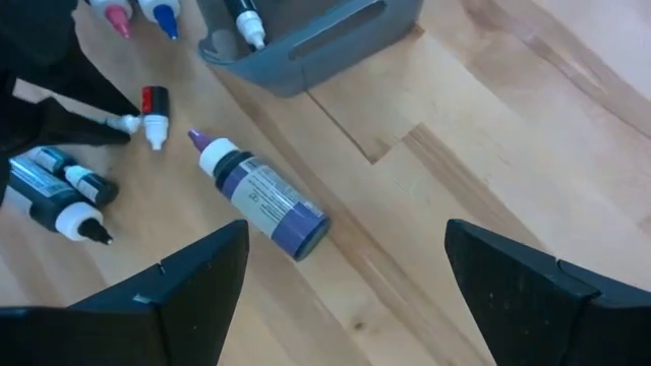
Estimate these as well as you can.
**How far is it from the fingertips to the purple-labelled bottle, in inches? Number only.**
4.3

